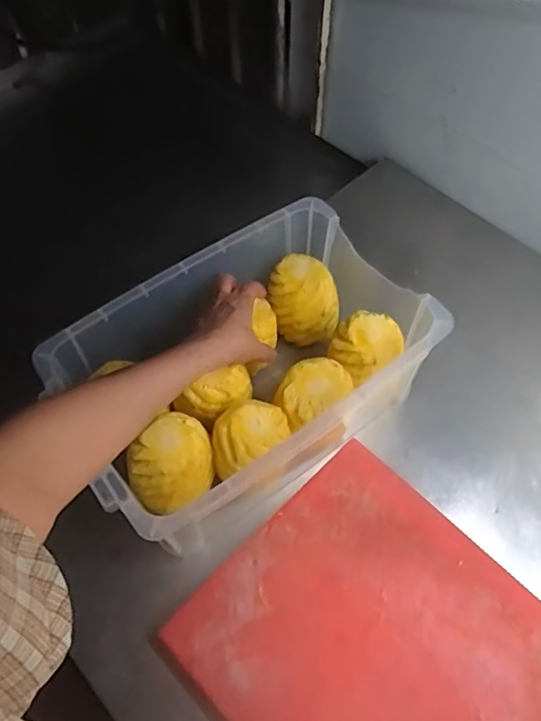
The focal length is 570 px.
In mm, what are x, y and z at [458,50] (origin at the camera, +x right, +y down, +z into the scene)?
(258, -424, 779)

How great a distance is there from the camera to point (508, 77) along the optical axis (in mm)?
756

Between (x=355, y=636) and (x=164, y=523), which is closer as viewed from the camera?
(x=164, y=523)

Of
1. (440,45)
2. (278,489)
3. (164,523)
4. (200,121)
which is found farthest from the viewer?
(200,121)

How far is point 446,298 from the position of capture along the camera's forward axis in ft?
2.582

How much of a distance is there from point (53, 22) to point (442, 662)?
123.8 centimetres

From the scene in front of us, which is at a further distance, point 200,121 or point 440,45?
point 200,121

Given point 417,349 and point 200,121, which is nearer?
point 417,349

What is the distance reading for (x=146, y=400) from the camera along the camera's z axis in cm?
46.5

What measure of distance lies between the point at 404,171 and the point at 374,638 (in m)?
0.675

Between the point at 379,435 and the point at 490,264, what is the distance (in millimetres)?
319

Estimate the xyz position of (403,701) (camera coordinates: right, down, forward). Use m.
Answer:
(0.125, 0.320, 0.534)

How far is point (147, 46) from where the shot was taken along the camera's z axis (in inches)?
46.01

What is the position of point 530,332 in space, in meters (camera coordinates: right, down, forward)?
(0.348, -0.038, 0.764)

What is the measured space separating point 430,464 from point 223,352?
29.3cm

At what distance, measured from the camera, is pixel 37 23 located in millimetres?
1086

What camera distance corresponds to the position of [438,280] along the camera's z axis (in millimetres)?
803

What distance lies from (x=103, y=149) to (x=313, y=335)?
32.17 inches

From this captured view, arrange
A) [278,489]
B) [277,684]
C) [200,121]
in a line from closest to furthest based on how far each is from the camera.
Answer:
1. [277,684]
2. [278,489]
3. [200,121]

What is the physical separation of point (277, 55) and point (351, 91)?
0.155m

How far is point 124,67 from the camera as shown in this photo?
118.7cm

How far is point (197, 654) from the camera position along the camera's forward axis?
558mm

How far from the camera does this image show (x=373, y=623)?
0.567 meters
